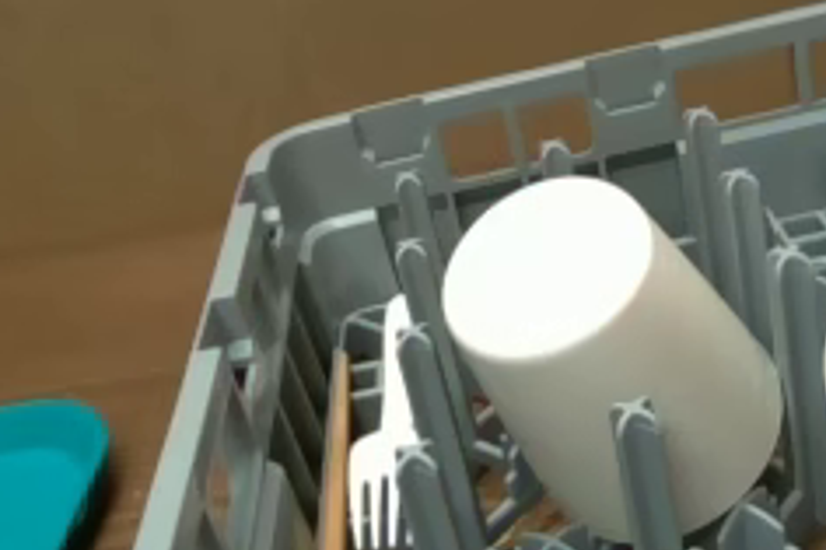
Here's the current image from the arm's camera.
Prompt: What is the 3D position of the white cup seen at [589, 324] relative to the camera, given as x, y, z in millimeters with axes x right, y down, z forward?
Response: (41, 25, 275)

